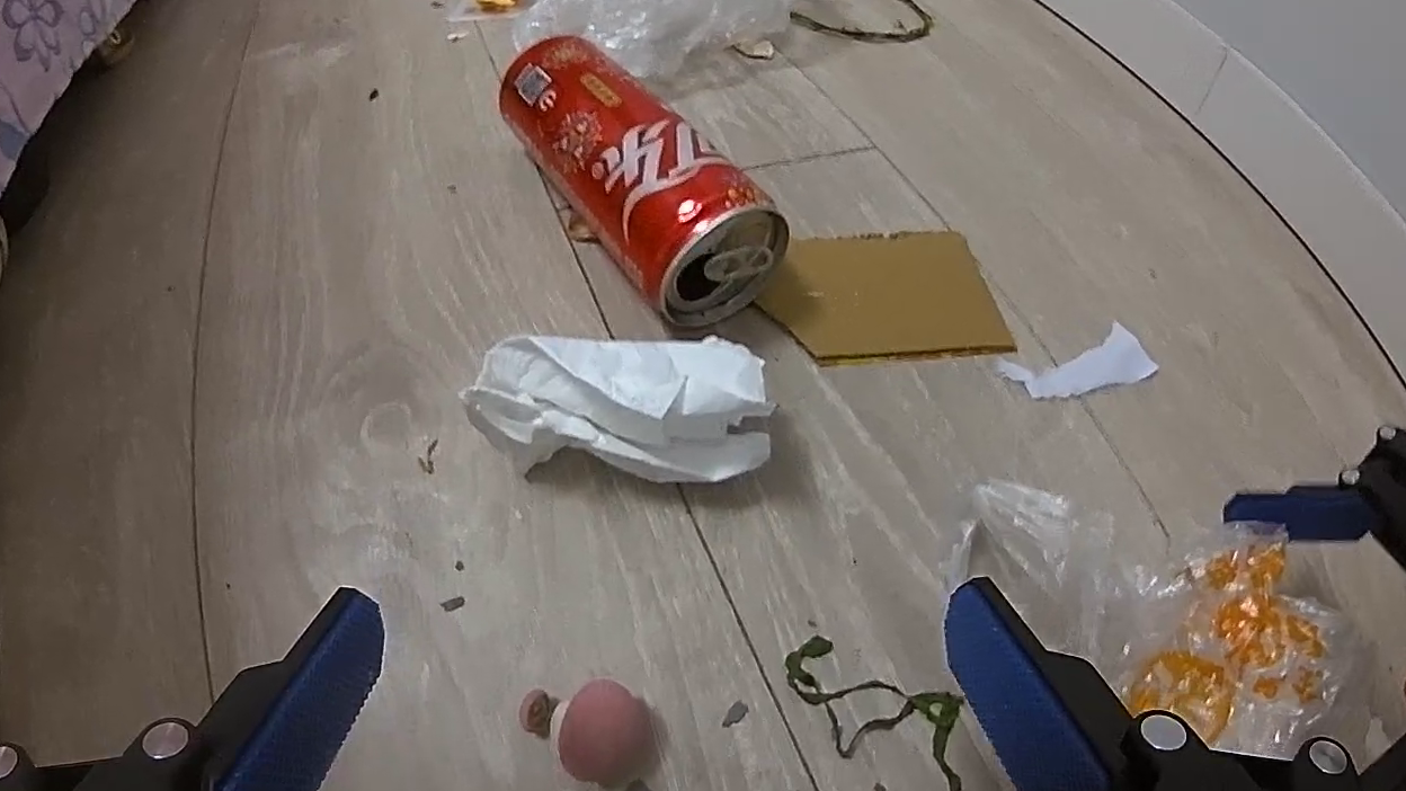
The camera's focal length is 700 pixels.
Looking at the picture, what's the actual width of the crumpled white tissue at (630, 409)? 3.8 cm
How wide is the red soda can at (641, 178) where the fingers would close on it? 5.3 cm
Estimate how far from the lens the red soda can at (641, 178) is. 23.0 cm
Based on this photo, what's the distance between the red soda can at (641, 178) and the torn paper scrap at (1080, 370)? 19.2 cm
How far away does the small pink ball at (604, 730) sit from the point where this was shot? 17.2 cm
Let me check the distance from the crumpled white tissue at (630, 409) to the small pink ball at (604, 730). 8.8 cm
